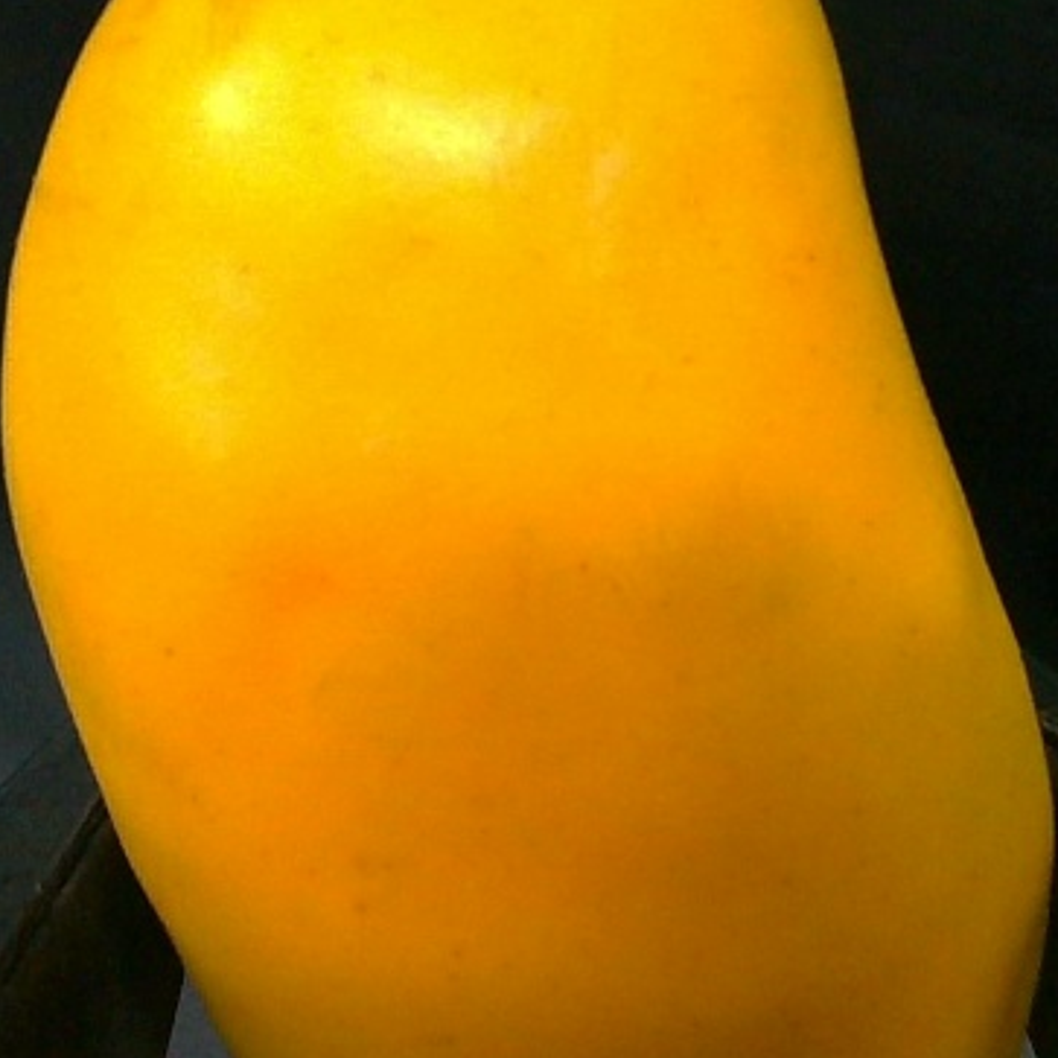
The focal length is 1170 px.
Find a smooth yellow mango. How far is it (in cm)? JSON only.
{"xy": [534, 651], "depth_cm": 5.9}
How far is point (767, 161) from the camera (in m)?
0.062
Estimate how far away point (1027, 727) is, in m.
0.070
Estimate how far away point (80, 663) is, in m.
0.066
